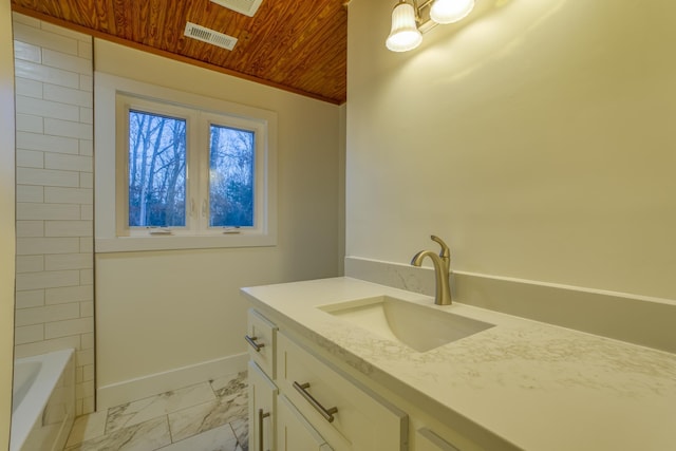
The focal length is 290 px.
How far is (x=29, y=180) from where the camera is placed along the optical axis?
1532 mm

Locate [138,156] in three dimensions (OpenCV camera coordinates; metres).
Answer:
(-1.30, -0.45, 1.90)

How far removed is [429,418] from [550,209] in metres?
0.65

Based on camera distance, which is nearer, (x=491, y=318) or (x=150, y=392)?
(x=491, y=318)

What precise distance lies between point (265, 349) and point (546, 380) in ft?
2.66

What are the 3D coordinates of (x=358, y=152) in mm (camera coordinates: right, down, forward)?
(105, -371, 1478)

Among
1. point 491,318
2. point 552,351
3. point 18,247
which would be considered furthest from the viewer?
point 18,247

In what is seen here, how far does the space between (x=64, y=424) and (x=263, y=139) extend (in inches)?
80.1

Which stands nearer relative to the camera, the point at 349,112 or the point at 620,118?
the point at 620,118

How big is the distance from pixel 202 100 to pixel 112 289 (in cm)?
134

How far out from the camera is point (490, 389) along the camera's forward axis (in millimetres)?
463

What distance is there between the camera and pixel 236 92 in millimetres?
2143

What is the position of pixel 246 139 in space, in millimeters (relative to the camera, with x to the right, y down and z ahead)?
(-720, -674, 2289)

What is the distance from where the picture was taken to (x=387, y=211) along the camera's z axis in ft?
4.30

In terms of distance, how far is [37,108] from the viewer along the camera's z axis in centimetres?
156

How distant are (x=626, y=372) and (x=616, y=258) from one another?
28 cm

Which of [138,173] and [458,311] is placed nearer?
[458,311]

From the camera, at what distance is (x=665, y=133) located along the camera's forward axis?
0.62m

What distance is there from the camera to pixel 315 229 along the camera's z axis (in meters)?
2.54

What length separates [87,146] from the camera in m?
1.67

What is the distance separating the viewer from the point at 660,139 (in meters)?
0.63

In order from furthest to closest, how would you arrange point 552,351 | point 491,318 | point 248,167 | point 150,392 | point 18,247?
point 248,167, point 150,392, point 18,247, point 491,318, point 552,351

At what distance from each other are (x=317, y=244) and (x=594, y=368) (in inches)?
83.5
